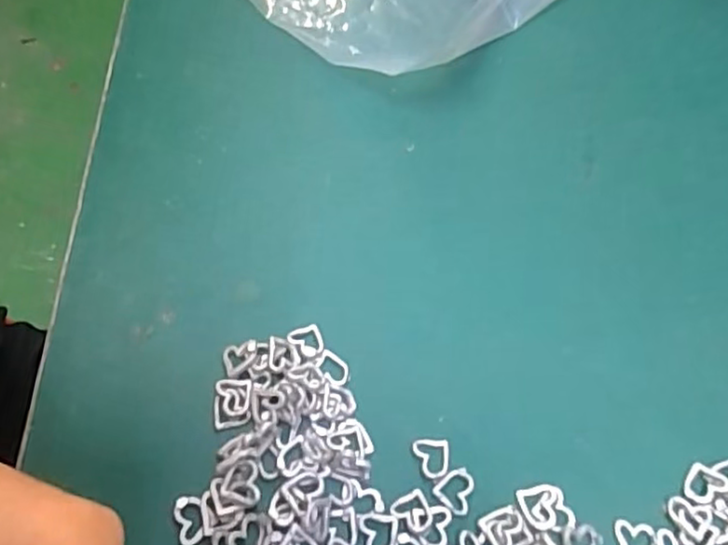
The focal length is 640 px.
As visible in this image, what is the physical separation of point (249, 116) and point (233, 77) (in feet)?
0.088

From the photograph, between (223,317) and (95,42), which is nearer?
(223,317)

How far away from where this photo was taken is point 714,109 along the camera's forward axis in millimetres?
353

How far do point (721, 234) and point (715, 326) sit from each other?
5.0 cm

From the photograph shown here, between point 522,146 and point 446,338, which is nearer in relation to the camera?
point 446,338

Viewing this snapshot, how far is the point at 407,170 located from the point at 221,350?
126 mm

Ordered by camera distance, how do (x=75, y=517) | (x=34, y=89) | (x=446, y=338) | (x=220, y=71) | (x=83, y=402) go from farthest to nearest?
1. (x=34, y=89)
2. (x=220, y=71)
3. (x=446, y=338)
4. (x=83, y=402)
5. (x=75, y=517)

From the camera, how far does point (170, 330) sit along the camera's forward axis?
0.875 feet

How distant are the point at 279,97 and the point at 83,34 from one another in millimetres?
1075

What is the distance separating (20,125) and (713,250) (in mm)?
1164

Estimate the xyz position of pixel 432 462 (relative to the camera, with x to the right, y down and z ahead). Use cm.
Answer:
(2.5, 7.2, 25.9)

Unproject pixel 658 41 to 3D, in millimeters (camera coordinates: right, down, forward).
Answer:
(166, -133, 366)

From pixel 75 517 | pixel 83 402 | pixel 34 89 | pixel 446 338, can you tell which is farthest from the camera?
pixel 34 89

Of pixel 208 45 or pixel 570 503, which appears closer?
pixel 570 503

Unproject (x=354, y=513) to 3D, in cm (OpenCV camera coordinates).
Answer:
(-0.5, 8.7, 24.6)

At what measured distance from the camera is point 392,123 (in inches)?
12.69

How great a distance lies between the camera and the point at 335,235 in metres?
0.298

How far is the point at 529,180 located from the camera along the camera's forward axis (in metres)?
0.323

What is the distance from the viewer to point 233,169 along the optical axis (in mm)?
304

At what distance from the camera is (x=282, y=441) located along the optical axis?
253 mm

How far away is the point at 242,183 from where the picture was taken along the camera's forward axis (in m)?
0.302

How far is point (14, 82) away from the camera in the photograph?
1.157 meters

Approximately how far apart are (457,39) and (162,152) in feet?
0.556
